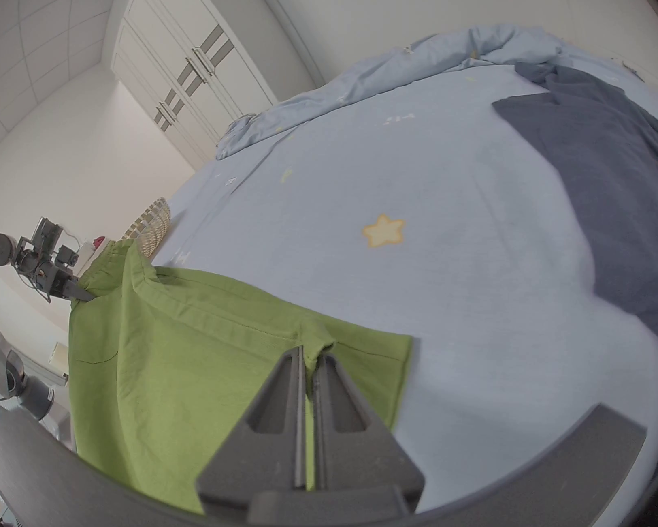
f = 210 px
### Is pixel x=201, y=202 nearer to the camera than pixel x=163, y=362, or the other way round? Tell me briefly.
Pixel x=163, y=362 and pixel x=201, y=202 differ in depth, and the closer of them is pixel x=163, y=362.

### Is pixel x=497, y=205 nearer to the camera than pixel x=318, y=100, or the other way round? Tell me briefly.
Pixel x=318, y=100 and pixel x=497, y=205 differ in depth, and the closer of them is pixel x=497, y=205.

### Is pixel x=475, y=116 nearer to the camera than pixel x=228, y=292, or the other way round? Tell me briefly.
Pixel x=228, y=292 and pixel x=475, y=116 differ in depth, and the closer of them is pixel x=228, y=292.

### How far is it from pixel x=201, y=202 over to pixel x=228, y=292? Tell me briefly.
Pixel x=201, y=202 and pixel x=228, y=292 are 42.7 cm apart.

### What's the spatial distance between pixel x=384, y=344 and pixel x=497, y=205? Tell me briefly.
The distance of pixel x=384, y=344 from pixel x=497, y=205 is about 12.7 cm.

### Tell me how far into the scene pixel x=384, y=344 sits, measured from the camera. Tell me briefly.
The depth of pixel x=384, y=344 is 10.4 cm.

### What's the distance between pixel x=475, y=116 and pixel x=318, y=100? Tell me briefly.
The distance separating pixel x=475, y=116 and pixel x=318, y=100 is roughly 48.9 cm.

